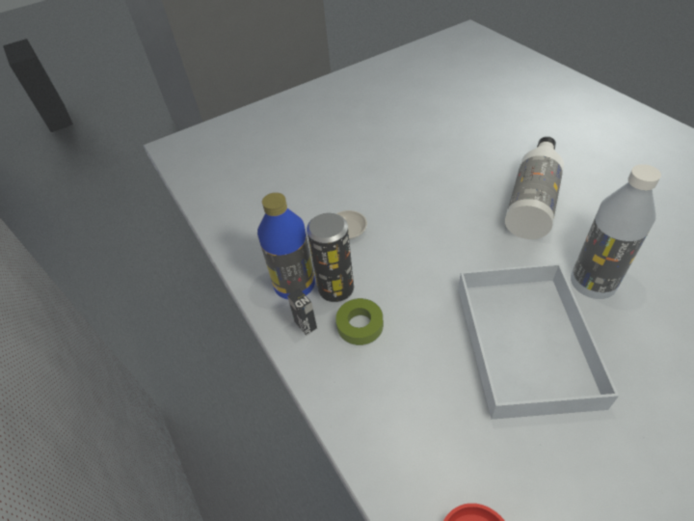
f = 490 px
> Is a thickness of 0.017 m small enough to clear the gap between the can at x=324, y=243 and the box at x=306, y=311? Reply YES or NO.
YES
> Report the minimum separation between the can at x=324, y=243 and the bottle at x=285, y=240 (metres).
0.007 m
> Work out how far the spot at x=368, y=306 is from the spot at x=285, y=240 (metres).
0.148 m
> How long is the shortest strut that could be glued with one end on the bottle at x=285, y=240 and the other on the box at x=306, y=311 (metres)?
0.031 m
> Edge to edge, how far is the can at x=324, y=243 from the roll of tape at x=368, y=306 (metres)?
0.014 m
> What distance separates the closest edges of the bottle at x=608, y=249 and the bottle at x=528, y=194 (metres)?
0.058 m
